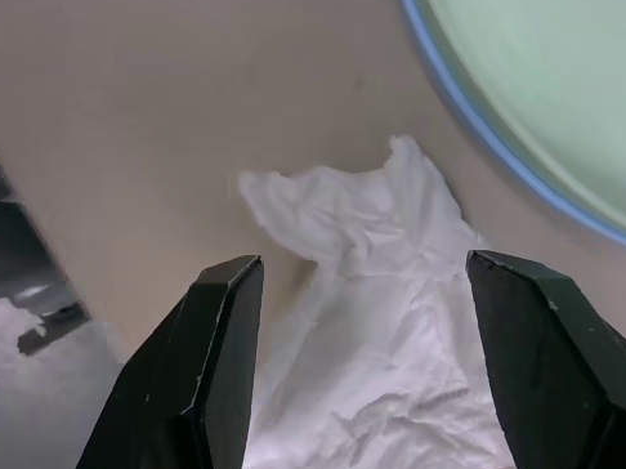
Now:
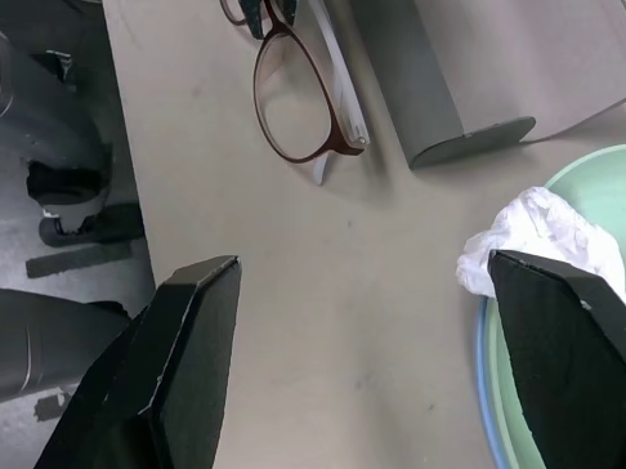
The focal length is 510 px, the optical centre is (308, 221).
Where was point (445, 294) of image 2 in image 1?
out of view
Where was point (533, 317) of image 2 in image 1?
on the gripper
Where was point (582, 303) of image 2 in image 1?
on the gripper
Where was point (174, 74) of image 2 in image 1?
out of view
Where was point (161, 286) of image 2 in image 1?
on the gripper
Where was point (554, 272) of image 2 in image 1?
on the gripper
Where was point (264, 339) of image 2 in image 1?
[124, 54]
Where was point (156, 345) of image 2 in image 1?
on the gripper
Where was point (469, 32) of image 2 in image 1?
out of view
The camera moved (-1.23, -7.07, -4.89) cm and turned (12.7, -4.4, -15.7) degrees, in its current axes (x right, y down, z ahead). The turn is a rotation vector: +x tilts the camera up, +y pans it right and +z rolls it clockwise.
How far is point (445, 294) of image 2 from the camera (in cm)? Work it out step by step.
Same point in image 1: out of view, so can't triangulate
Estimated depth ≈ 21.7 cm
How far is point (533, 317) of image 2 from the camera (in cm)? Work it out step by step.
Same point in image 1: it moves with the camera, so can't triangulate
Estimated depth ≈ 8.5 cm
